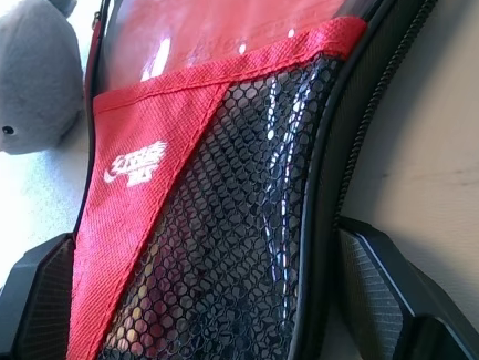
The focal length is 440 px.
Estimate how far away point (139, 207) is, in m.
0.161
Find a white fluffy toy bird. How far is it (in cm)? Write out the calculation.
Pixel: (23, 75)
Opposite edges: (14, 5), (29, 152)
Apparent size = sqrt((29 - 14)**2 + (152 - 5)**2) = 148 px
Actual size ~ 7.4 cm
Depth = focal length * actual size / apparent size = 440 * 7.4 / 148 = 22.0 cm
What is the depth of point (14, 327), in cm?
8.3
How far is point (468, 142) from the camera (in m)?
0.122
